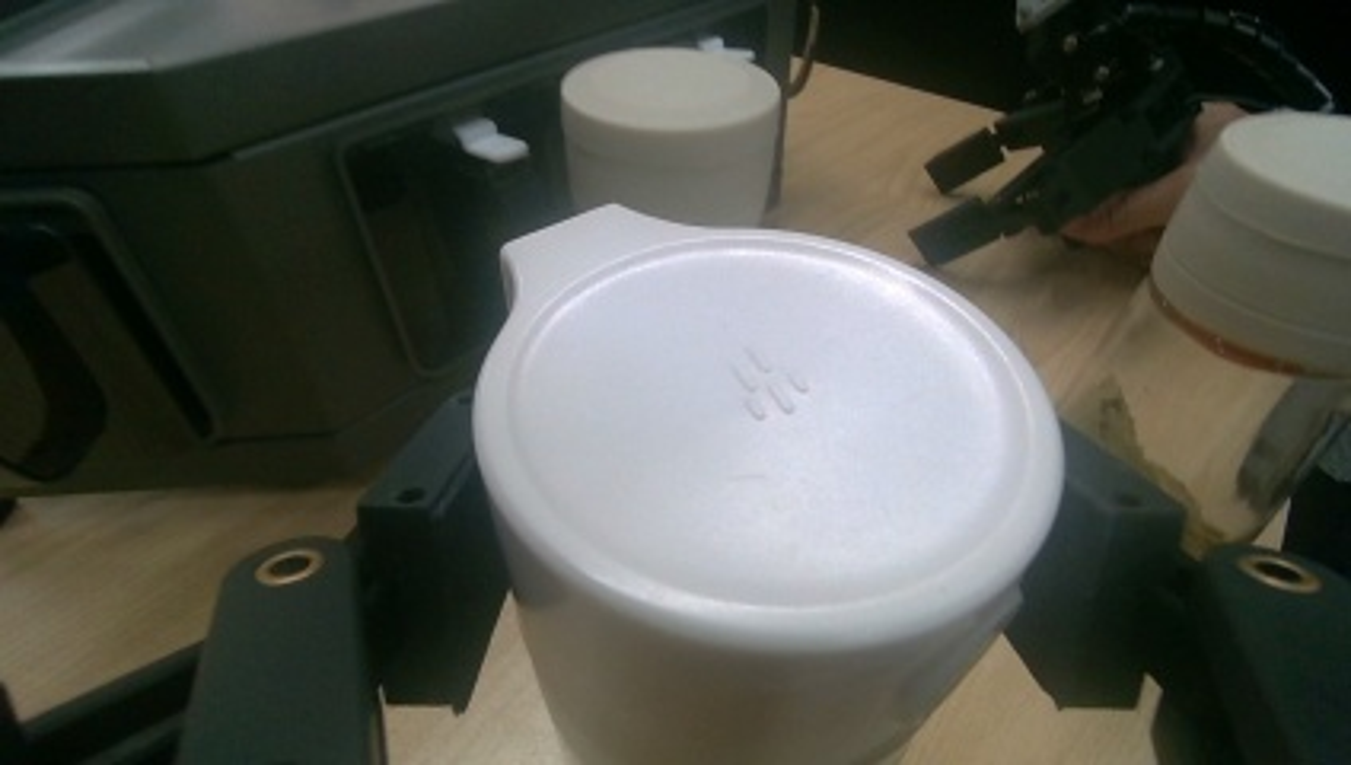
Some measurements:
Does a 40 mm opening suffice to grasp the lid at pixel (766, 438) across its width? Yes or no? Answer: No.
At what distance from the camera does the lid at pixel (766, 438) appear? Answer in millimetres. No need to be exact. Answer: 72 mm.
